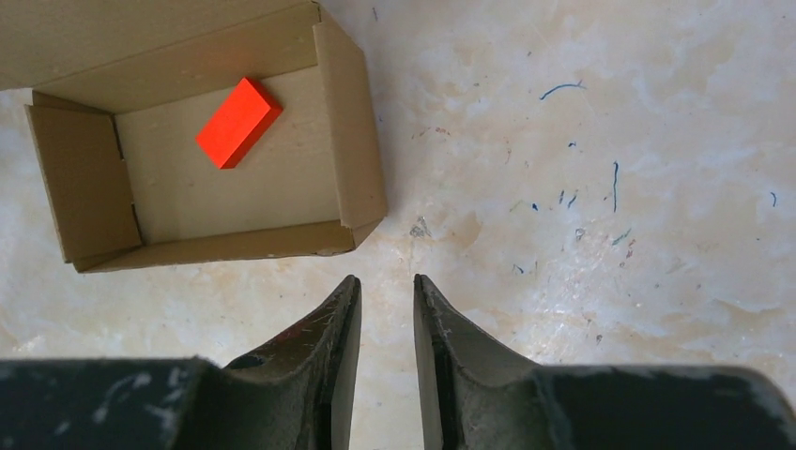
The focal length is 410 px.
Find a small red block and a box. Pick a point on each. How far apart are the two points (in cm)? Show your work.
Small red block: pixel (250, 110), depth ~ 22.6 cm
Box: pixel (130, 66), depth ~ 20.8 cm
Difference in the image plane ~ 5.9 cm
Depth difference = 22.6 - 20.8 = 1.8 cm
Total distance = sqrt(difference in the image plane**2 + depth difference**2) = sqrt(5.9**2 + 1.8**2) = 6.2 cm
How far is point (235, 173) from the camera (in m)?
0.25
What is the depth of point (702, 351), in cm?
19.9
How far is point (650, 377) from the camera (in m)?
0.03
